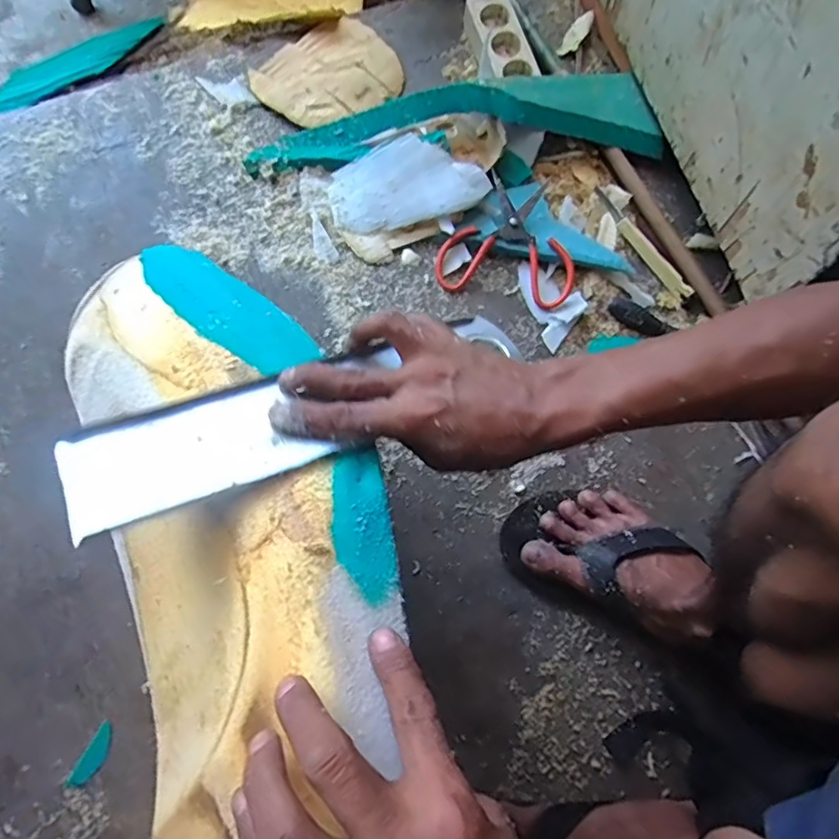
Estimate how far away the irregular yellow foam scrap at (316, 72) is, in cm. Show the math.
Edges: (262, 104), (388, 44)
Real size ≈ 18.1 cm
Apparent size = sqrt((388 - 262)^2 + (104 - 44)^2) = 140 px
Focal length ≈ 560 px
Distance from the camera = focal length * real size / apparent size = 560 * 18.1 / 140 = 72.4 cm
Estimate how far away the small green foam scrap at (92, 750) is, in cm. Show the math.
Edges: (110, 723), (67, 788)
Real size ≈ 7.8 cm
Apparent size = sqrt((110 - 67)^2 + (788 - 723)^2) = 78 px
Distance from the camera = focal length * real size / apparent size = 560 * 7.8 / 78 = 56.0 cm
